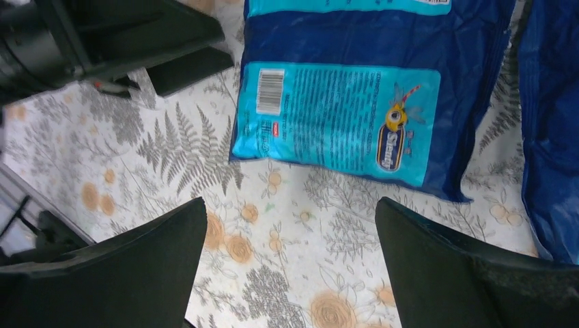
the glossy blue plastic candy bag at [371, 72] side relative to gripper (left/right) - Right
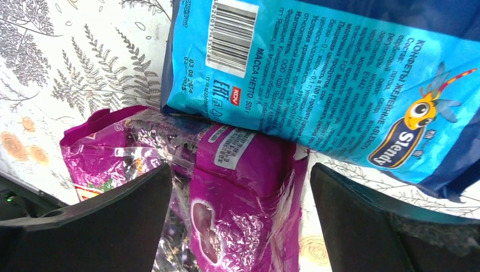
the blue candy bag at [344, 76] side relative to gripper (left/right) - Right
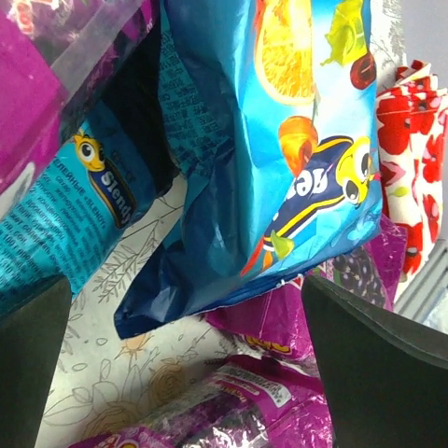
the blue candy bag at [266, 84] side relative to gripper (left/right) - Right
